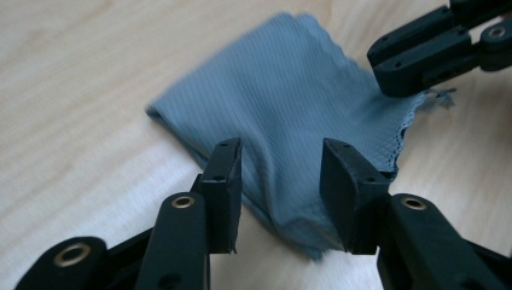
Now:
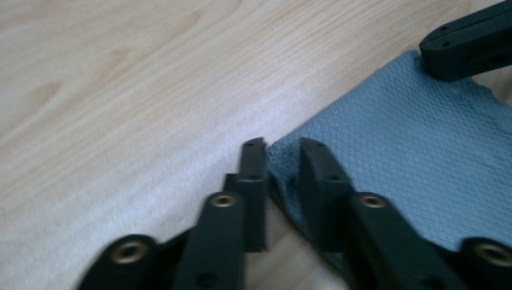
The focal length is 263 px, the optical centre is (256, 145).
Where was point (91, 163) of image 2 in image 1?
[10, 116]
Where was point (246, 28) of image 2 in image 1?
[151, 12]
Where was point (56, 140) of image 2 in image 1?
out of view
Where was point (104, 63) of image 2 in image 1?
[22, 41]
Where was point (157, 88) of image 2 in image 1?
[71, 59]
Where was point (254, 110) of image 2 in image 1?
[153, 71]
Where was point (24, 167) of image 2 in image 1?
out of view
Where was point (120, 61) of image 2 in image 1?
[37, 39]
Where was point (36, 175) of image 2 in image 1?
out of view
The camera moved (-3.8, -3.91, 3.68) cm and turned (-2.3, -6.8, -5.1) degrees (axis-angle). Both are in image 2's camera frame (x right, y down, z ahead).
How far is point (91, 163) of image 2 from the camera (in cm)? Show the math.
Match in image 1: (10, 116)
Lens distortion: small
With the camera's turn undone = (10, 116) rotated by (2.3, 6.8, 5.1) degrees = (65, 90)
Shift in y = 90 - 163 = -73 px
Pixels from centre = 90 - 145 = -55 px
Depth = (focal length × move down - pixels from centre × move ahead) / shift = (263 × (-3.91) - (-55) × 3.68) / (-73) = (-1028.33 - (-202.4)) / (-73) = -825.93 / (-73) = 11.3 cm
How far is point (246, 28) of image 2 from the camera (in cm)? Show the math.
Match in image 1: (151, 12)
Lens distortion: small
With the camera's turn undone = (151, 12) rotated by (2.3, 6.8, 5.1) degrees = (196, -4)
Shift in x = 196 - 246 = -50 px
Pixels from centre = 196 - 256 = -60 px
Depth = (focal length × move right - pixels from centre × move ahead) / shift = (263 × (-3.8) - (-60) × 3.68) / (-50) = (-999.4 - (-220.8)) / (-50) = -778.6 / (-50) = 15.6 cm
